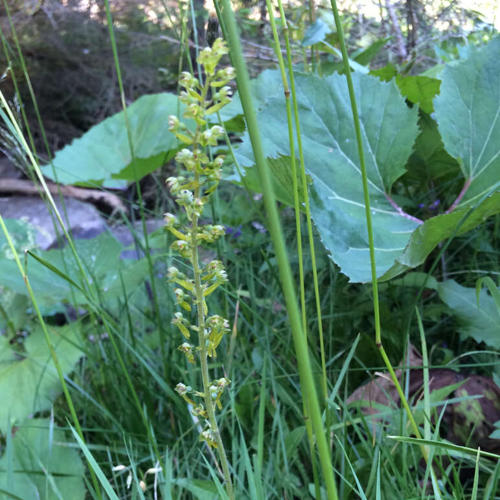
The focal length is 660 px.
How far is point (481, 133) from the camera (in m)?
0.566
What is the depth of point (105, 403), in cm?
64.1
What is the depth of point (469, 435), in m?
0.529
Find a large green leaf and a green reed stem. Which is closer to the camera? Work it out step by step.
Large green leaf: at (344, 163), depth: about 59.4 cm
Green reed stem: at (297, 322), depth: about 30.4 cm
Comparison: 30.4 < 59.4
Answer: green reed stem
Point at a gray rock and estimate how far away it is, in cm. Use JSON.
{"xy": [44, 220], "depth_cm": 132.4}
